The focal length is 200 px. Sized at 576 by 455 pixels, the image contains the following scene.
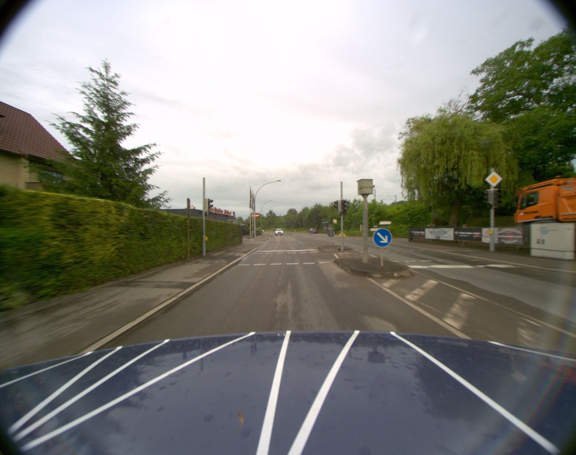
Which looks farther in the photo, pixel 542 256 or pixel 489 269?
pixel 542 256

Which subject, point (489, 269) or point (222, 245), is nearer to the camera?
point (489, 269)

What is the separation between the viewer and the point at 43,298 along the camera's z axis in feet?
12.8

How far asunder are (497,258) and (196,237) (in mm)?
14436

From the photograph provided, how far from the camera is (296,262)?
999cm

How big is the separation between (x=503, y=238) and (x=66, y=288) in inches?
651

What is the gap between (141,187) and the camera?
28.8ft

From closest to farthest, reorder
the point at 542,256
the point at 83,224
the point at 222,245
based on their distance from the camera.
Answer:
the point at 83,224 → the point at 542,256 → the point at 222,245

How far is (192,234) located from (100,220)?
511cm

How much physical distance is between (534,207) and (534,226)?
0.99 metres

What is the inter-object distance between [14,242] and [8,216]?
25.5 inches

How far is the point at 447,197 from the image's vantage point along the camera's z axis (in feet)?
63.7

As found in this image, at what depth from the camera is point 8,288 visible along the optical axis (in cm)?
345

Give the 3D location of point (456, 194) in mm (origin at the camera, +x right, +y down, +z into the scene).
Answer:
(15463, -3270, 18709)

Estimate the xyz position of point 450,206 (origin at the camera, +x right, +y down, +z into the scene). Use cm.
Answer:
(1578, -226, 1984)

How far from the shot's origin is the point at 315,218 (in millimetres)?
63505

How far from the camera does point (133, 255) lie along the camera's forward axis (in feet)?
19.9

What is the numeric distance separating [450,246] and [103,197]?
19624 mm

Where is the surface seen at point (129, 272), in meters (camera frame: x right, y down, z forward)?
(-4.72, 1.28, 6.00)

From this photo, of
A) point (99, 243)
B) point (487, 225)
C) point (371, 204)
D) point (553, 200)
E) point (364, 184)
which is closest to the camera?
point (99, 243)

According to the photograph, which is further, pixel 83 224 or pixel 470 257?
pixel 470 257

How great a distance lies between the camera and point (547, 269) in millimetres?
6968

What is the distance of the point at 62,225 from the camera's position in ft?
13.6
